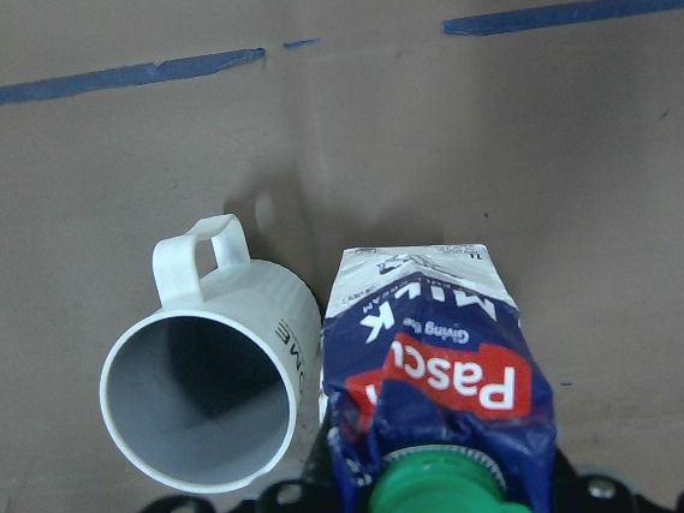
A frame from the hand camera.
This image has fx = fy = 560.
Which way to the cup from the tool tip, left or right? Format: JSON
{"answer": "left"}

Along the approach vector, what's the offset from the TCP to the cup in cm? Format: JSON
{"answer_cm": 13.8}

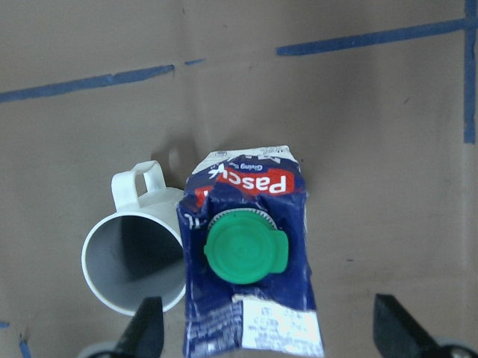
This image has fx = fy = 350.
Which way to the cup at pixel (131, 253) from the tool tip, left or right? Format: JSON
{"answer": "left"}

Along the approach vector, what's the offset from the TCP to the cup at pixel (131, 253) in cm? Format: JSON
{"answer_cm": 15.9}

